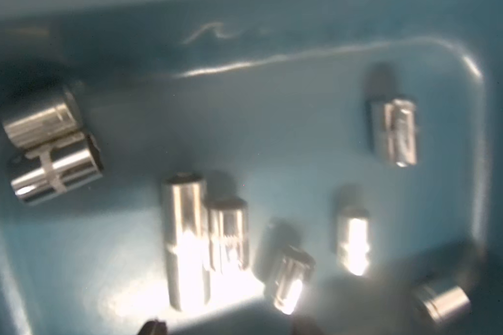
Q: Approach-axis distance from fingertips to the short socket @ (231,209), please. Reply in plain English.
A: Roughly 4.0 cm.
Q: Could you tell me how far to the left or right the short socket @ (231,209) is from the fingers? Reply in plain English.
A: My estimate is 0.1 cm to the left.
